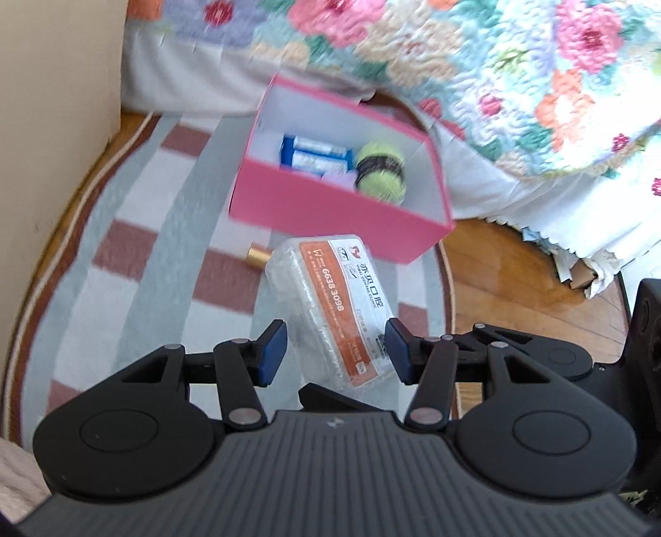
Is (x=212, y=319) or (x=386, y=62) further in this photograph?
(x=386, y=62)

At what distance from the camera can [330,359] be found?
139 mm

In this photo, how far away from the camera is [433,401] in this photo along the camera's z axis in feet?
0.217

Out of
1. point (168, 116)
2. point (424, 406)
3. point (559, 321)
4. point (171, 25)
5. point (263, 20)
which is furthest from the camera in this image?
point (559, 321)

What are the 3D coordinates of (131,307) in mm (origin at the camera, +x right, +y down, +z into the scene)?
(-211, 55, 268)

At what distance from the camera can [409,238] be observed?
1.342 ft

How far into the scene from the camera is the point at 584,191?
0.536 m

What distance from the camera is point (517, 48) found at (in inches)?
12.44

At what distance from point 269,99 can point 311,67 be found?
0.321 ft

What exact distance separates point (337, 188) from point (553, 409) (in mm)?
302

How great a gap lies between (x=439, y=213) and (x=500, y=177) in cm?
19.3

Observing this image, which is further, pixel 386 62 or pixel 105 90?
pixel 386 62

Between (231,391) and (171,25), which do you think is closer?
(231,391)

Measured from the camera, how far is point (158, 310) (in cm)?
28.1

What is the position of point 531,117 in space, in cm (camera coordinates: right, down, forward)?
(31.8, -21.9, 38.2)

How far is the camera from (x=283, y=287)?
0.157 metres

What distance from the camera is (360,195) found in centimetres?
33.8

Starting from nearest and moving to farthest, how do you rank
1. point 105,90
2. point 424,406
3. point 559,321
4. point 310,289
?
point 424,406 < point 310,289 < point 105,90 < point 559,321

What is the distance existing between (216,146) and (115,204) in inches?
7.08

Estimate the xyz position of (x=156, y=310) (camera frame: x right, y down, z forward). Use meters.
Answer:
(-0.184, 0.059, 0.280)

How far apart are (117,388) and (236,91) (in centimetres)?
49.6

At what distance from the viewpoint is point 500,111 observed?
0.407 meters

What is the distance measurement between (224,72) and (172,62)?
0.291 ft
